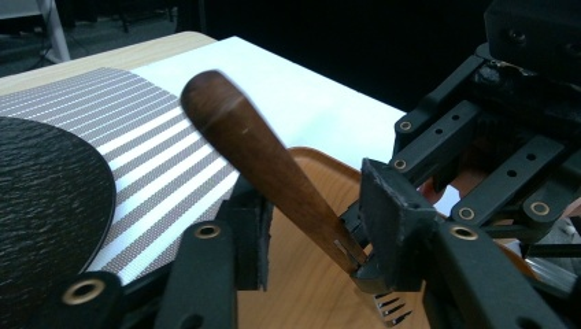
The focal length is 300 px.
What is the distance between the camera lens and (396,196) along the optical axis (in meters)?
0.076

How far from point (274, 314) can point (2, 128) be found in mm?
266

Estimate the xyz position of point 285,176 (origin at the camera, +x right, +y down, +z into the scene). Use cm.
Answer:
(-0.1, 0.3, 7.6)

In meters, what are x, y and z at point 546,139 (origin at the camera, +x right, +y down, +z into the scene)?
(0.098, -0.010, 0.113)

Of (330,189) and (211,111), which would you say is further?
(330,189)

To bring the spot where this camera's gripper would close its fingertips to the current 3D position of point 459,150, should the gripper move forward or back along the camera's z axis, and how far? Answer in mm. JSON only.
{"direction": "forward", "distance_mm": 30}

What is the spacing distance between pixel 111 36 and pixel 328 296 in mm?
2307

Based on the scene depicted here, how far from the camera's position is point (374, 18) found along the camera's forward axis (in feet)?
2.852

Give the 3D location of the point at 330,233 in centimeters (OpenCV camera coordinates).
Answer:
(1.3, 2.2, 9.7)

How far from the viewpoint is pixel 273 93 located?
42.7 cm

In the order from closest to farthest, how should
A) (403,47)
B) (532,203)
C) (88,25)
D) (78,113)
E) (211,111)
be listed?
(211,111) < (532,203) < (78,113) < (403,47) < (88,25)

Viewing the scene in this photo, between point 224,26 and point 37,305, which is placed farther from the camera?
point 224,26

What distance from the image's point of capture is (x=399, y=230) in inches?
2.87

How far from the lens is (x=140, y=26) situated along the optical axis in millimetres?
2144

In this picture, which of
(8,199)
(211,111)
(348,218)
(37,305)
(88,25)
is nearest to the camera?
(211,111)

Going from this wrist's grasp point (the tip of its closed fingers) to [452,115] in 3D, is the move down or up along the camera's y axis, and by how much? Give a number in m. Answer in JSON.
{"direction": "up", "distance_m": 0.030}

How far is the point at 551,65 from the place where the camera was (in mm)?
113

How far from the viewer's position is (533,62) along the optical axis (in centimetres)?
11.8

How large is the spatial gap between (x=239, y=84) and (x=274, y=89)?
0.170 feet

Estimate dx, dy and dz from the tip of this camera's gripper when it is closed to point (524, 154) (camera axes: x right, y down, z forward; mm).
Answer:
(80, -12, 0)

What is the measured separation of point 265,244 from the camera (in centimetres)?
8.3

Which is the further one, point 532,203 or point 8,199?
point 8,199

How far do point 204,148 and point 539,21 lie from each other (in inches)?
10.84

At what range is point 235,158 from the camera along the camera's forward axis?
0.068 metres

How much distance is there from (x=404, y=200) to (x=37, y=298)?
0.203 m

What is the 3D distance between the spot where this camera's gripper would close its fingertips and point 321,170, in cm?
21.0

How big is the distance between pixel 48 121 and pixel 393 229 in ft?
1.142
